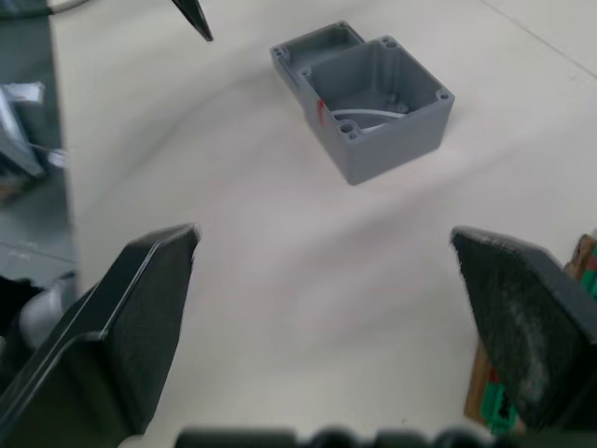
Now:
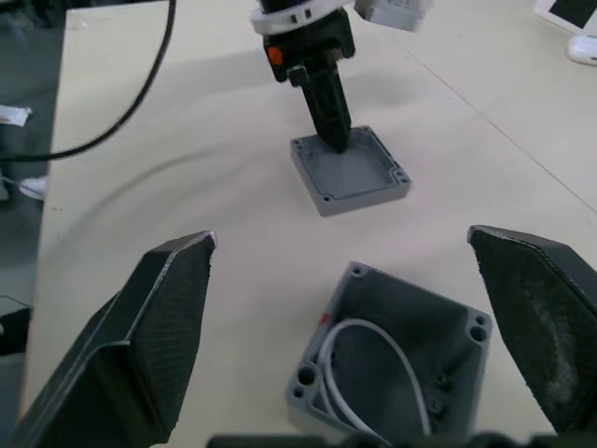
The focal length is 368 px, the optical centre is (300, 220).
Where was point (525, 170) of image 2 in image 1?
[520, 39]
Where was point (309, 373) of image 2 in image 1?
moved
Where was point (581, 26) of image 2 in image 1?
out of view
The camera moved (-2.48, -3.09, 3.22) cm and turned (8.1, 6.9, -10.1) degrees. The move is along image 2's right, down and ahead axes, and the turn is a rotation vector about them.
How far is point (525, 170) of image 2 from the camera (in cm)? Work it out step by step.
In image 1: (520, 39)
Lens distortion: small
With the camera's turn undone = (520, 39) rotated by (-8.1, -6.9, 10.1) degrees = (475, 141)
Disparity in x = 475 - 525 = -50 px
Pixels from centre = 475 - 300 = 175 px
Depth = (focal length · move right - pixels from centre · move ahead) / disparity = (368 · (-2.48) - 175 · 3.22) / (-50) = (-912.64 - 563.5) / (-50) = -1476.14 / (-50) = 29.5 cm
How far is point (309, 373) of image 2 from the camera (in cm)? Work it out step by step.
In image 1: it moved, so can't triangulate
Depth ≈ 16.0 cm
